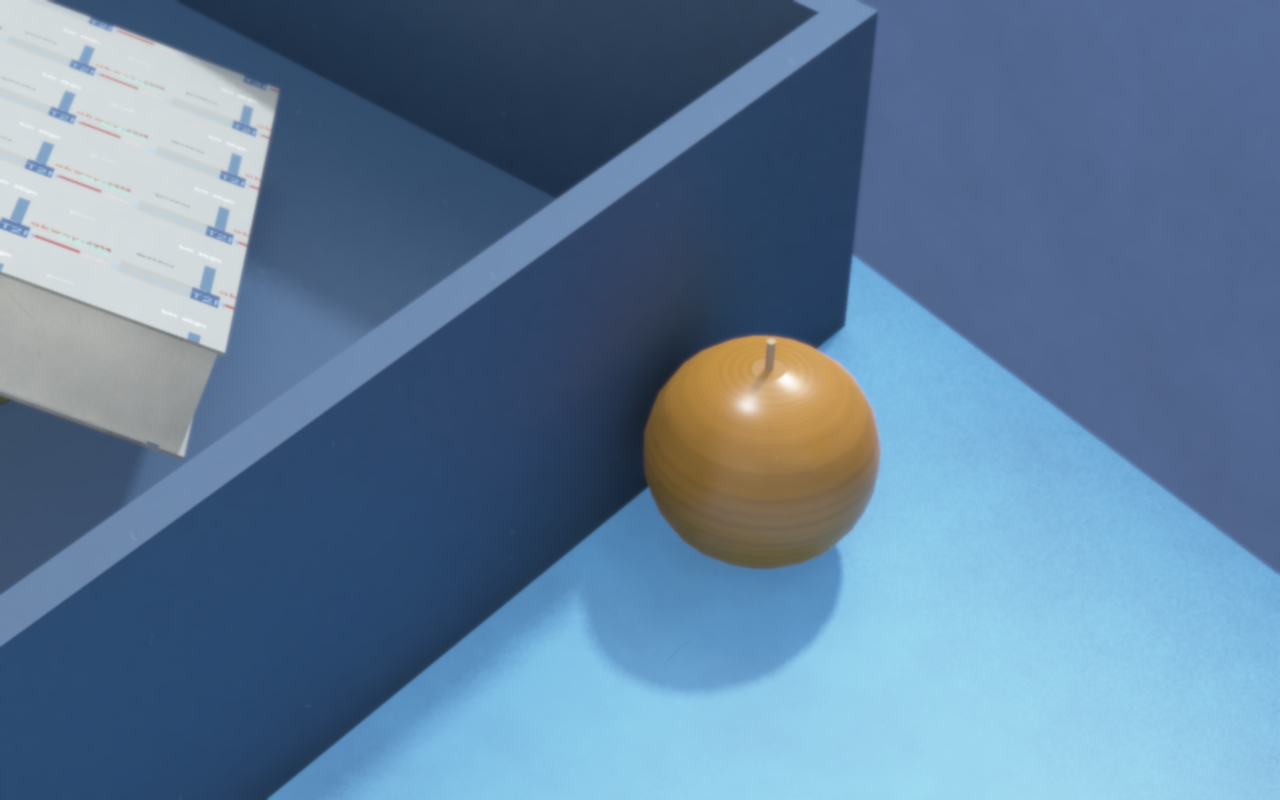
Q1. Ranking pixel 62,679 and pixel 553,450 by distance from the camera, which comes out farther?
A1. Pixel 553,450.

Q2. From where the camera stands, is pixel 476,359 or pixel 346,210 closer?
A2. Pixel 476,359.

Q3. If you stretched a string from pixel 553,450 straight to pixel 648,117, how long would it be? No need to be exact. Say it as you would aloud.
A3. Fifteen centimetres.

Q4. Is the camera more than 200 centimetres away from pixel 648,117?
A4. No.

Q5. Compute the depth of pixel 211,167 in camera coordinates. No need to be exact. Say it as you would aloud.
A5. Ninety-six centimetres.

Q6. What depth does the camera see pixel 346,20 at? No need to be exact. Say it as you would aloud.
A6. One hundred nine centimetres.

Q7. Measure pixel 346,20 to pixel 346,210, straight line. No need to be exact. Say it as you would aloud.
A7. Seven centimetres.

